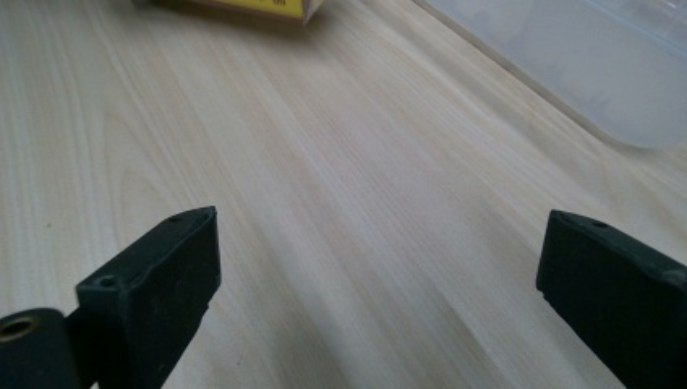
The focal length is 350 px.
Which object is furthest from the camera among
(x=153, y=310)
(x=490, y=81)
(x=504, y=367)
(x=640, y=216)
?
(x=490, y=81)

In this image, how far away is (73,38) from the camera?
20.8 cm

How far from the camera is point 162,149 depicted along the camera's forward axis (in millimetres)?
163

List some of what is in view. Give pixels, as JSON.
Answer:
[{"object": "clear plastic tub", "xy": [584, 55]}]

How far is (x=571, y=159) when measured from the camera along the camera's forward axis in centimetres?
16.2

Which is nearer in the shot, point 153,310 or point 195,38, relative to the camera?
point 153,310

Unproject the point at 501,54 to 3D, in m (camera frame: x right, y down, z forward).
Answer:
(0.086, -0.076, 0.191)

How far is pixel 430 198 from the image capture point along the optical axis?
0.15 m

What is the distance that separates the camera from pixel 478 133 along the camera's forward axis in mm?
170

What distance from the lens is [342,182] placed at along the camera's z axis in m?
0.15

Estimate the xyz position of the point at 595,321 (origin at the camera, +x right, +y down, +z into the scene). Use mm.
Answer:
(54, 27, 75)

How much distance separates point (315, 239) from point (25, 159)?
140 millimetres

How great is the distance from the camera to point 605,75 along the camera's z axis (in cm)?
15.0

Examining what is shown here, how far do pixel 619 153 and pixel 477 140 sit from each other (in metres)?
0.07

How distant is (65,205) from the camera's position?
0.483ft

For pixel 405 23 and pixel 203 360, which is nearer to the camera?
pixel 203 360

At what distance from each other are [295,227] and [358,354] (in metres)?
0.05

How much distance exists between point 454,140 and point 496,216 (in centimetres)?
4.2
